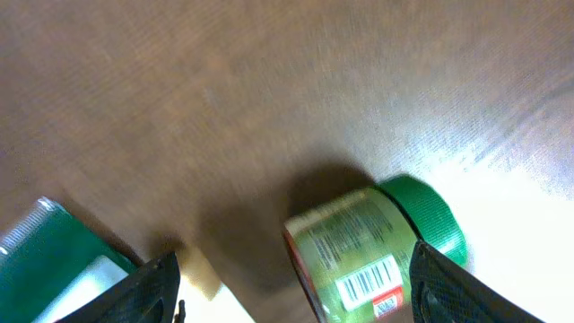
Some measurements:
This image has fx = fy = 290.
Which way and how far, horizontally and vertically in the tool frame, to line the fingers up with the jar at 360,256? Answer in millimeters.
Go 36 millimeters to the right and 31 millimeters down.
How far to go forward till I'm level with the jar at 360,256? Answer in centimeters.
Around 3.6 centimeters to go.
